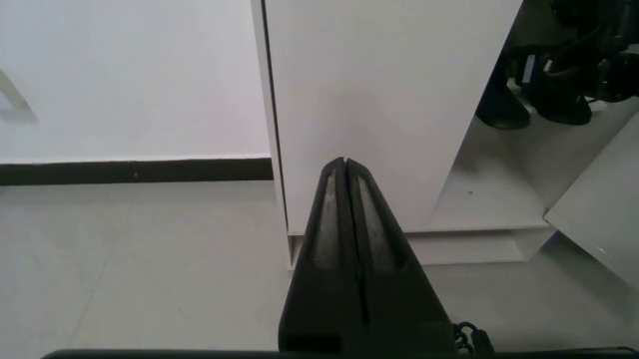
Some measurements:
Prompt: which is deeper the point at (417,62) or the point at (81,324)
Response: the point at (81,324)

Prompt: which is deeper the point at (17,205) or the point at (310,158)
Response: the point at (17,205)

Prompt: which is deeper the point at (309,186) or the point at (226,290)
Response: the point at (226,290)

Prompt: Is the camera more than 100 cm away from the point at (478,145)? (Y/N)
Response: N

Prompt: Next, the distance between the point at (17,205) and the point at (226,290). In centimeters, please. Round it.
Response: 46 cm

